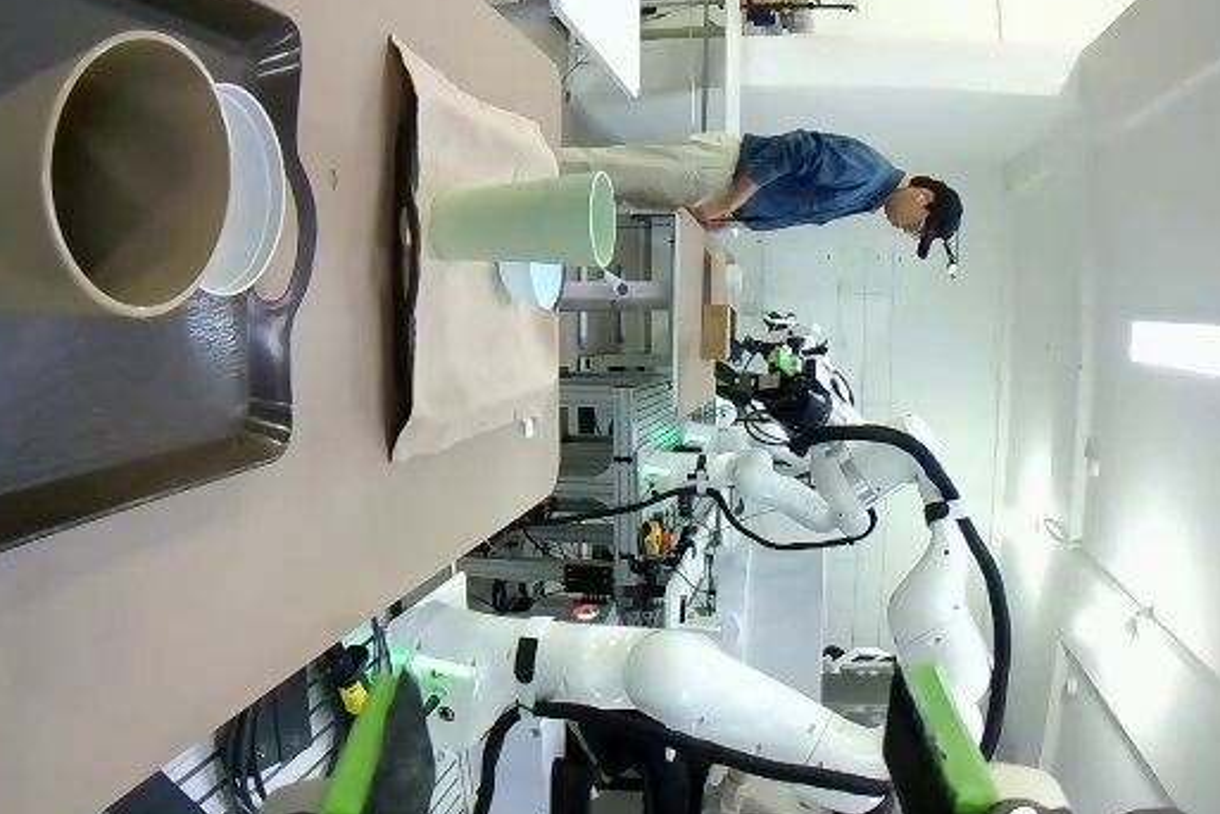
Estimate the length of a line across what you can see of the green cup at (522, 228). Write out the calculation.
Physical size ≈ 6.8 cm
Edge pixels: (522, 184), (522, 260)
Size in pixels = 260 - 184 = 76 px
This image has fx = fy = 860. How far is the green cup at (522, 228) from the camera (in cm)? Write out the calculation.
Depth = focal length × physical size / size in pixels = 860 × 6.8 / 76 = 76.9 cm
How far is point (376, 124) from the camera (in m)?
0.644
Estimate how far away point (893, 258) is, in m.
4.849
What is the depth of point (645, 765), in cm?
290.2
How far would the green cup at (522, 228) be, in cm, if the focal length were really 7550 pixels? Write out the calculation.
Depth = focal length × physical size / size in pixels = 7550 × 6.8 / 76 = 675.5 cm
